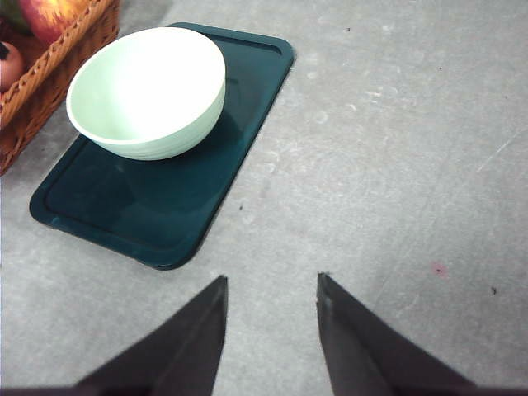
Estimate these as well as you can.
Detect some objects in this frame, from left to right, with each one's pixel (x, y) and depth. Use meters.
- brown round fruit: [11, 63]; 0.380 m
- brown wicker basket: [31, 100]; 0.353 m
- light green bowl: [154, 93]; 0.360 m
- dark green tray: [156, 214]; 0.314 m

